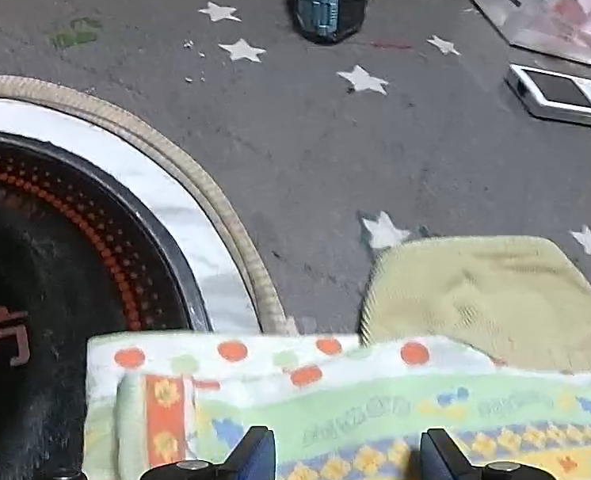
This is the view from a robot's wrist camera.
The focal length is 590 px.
Find how much deeper the point at (539, 203) is than the point at (9, 337) in this image.
~11.7 centimetres

Give me the range from the camera to the point at (554, 239).
~28.7 centimetres

From where this photo was taken, how far away is the point at (115, 420)?
~16.1 centimetres

How far is the point at (115, 420) from the point at (352, 169)?
~16.6 centimetres

Which is closest to the camera between the point at (479, 337) and the point at (352, 169)?
The point at (479, 337)

quick q: the point at (210, 255) under 30 centimetres from the cam?
Yes

